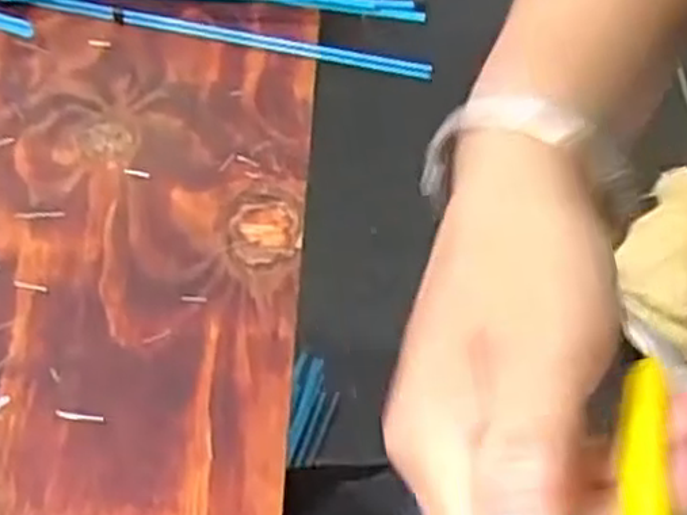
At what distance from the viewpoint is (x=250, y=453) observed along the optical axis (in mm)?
363

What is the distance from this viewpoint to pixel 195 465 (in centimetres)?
35.6

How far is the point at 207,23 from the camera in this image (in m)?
0.538

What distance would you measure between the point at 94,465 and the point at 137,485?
0.061 feet

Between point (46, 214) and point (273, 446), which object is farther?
point (46, 214)

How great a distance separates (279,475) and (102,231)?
145 millimetres

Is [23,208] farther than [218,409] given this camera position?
Yes

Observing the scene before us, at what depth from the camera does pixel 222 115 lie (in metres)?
0.489

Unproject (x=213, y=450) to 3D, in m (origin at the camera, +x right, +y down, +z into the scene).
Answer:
(-0.049, 0.073, 0.362)

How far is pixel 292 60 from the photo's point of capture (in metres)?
0.521

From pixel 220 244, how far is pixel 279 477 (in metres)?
0.119

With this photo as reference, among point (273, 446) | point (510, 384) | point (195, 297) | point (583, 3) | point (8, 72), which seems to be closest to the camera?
point (510, 384)

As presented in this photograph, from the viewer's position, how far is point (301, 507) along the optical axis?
0.516 meters

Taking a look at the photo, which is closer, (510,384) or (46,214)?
(510,384)

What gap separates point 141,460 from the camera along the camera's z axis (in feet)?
1.171

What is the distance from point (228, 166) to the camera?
462 mm

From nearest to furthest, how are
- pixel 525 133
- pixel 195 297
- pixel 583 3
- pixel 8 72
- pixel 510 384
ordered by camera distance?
pixel 510 384 → pixel 525 133 → pixel 583 3 → pixel 195 297 → pixel 8 72

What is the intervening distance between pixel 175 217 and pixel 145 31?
0.484 feet

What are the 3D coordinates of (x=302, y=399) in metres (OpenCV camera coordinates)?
(-0.052, 0.181, 1.213)

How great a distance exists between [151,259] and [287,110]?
0.115m

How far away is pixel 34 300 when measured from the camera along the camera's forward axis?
405mm

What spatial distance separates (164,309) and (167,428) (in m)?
0.058

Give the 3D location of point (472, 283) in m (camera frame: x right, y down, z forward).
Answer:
(0.030, 0.006, 0.220)
